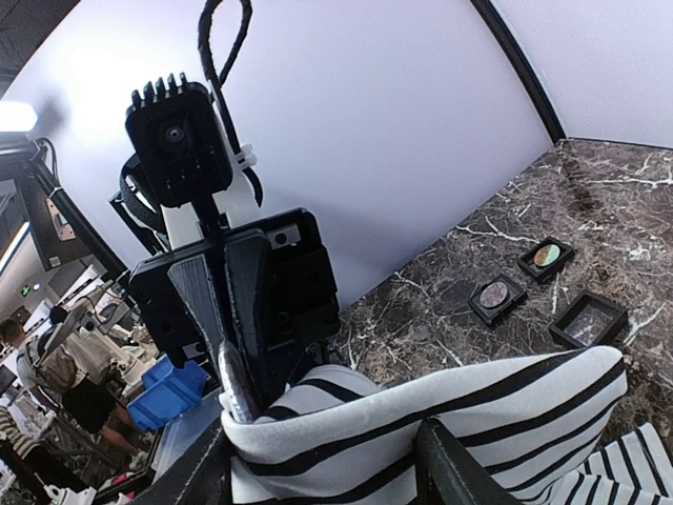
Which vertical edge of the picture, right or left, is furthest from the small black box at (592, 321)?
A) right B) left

B) left

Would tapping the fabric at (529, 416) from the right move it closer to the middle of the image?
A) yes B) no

A) yes

